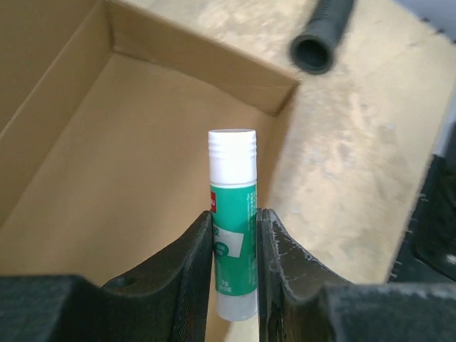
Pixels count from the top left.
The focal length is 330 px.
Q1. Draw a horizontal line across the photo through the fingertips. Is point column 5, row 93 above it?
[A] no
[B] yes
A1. B

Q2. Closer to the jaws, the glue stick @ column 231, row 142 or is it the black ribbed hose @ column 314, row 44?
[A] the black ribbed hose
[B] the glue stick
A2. B

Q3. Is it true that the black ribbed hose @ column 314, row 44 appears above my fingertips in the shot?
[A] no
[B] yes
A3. B

